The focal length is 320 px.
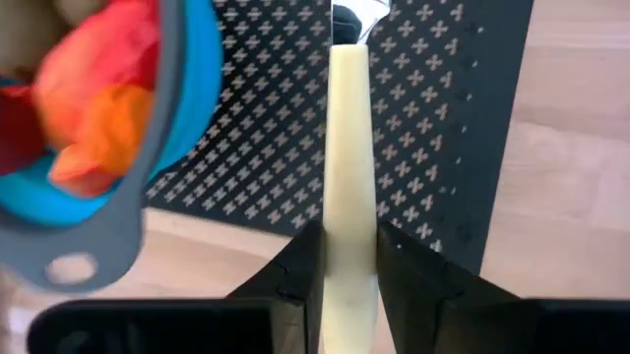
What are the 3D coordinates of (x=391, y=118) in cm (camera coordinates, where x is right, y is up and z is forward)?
(4.1, 3.3, 17.2)

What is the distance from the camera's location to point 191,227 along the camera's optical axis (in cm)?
39.5

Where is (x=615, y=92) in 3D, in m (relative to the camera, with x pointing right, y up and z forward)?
(0.234, 0.067, 0.247)

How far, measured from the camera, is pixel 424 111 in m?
0.166

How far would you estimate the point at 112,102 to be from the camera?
152 mm

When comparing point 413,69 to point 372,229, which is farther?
point 413,69

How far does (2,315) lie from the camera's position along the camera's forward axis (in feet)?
1.798

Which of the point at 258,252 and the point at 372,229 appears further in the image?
the point at 258,252

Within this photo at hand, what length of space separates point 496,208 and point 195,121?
0.260 meters

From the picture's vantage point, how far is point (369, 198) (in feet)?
0.341

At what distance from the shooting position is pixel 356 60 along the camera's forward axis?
10.5cm

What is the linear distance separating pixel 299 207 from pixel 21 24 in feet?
0.578

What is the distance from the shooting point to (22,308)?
0.529 meters

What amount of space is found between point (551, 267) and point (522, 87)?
15.9cm

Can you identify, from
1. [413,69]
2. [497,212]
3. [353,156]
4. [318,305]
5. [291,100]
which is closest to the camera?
[318,305]

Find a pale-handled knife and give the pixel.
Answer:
(349,177)

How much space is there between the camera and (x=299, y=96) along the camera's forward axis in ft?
0.613

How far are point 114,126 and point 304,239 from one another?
4.73 inches
